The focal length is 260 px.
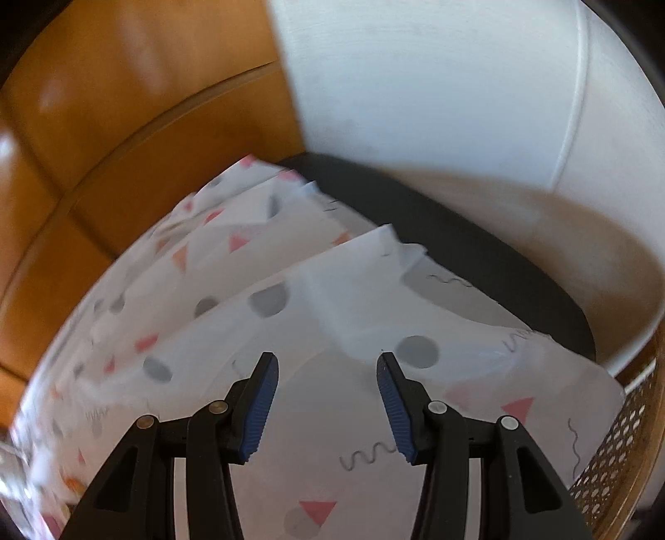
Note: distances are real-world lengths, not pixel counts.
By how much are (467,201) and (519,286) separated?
4.87 inches

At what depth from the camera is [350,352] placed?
0.19 m

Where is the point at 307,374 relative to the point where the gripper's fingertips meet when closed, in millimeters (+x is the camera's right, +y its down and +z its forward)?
(-17, 31, 67)

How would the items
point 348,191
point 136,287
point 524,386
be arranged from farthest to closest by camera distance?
point 348,191 → point 136,287 → point 524,386

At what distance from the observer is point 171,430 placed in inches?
2.52

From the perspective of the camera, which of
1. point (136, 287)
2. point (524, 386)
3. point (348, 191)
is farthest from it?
point (348, 191)

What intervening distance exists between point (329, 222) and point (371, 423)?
21.4 cm

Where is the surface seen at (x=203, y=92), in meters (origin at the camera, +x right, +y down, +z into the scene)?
(-0.182, -0.291, 0.257)

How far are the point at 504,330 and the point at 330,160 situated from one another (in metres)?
0.35

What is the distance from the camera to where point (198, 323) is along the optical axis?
0.19m

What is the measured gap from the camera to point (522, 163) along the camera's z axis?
6.95 inches

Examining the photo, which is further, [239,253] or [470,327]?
[239,253]

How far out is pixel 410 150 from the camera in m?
0.28

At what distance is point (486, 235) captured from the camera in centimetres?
25.0

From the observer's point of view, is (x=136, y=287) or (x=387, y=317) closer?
(x=387, y=317)

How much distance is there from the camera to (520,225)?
0.22 meters

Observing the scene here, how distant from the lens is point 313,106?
1.162ft

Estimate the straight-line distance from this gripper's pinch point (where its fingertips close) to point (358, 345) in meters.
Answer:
0.06

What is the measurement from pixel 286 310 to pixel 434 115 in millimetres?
263

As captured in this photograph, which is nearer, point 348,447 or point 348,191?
point 348,447

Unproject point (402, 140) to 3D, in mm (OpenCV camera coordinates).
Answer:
(98, -196, 282)

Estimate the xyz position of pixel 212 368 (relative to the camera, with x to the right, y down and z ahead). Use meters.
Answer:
(-0.099, 0.067, 0.196)

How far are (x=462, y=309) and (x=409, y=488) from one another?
15.7cm

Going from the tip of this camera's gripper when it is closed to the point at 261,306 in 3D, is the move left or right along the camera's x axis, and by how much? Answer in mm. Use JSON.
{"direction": "left", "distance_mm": 49}

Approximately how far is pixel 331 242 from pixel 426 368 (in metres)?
0.17

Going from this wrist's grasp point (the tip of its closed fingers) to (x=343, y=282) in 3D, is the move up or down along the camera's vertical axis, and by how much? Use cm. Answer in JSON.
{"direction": "up", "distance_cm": 4.2}

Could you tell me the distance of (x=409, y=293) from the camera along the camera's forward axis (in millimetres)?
224
